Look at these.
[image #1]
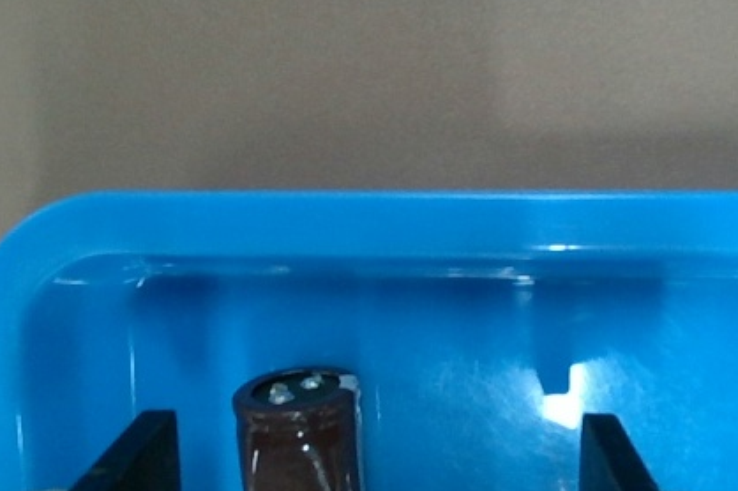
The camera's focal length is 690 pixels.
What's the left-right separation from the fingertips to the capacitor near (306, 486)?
In the left-right direction, the capacitor near (306, 486) is displaced from the claw by 1.6cm to the left.

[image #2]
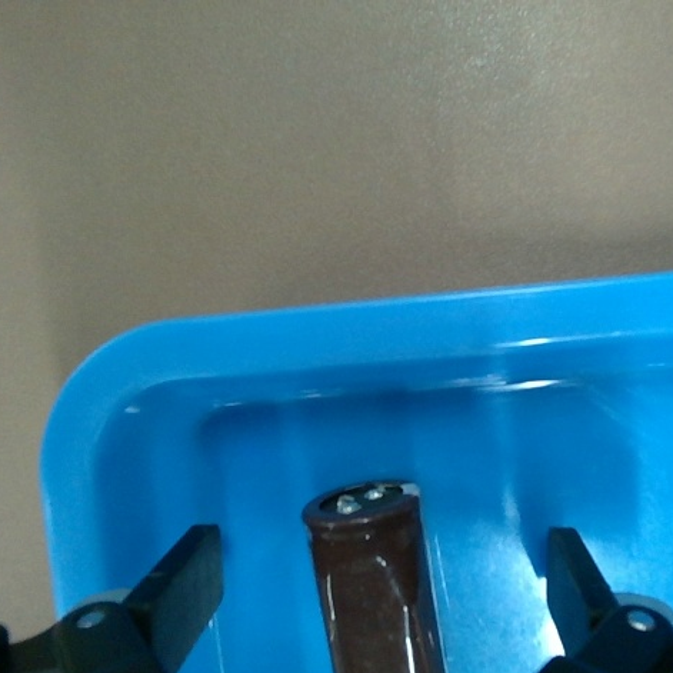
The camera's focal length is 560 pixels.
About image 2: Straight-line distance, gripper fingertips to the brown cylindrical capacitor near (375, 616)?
The brown cylindrical capacitor near (375, 616) lies roughly 3.6cm from the fingertips.

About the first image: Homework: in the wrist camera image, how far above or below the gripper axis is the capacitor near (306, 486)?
In the eye-in-hand camera, the up/down gap between the gripper's aim and the capacitor near (306, 486) is 0.3cm down.

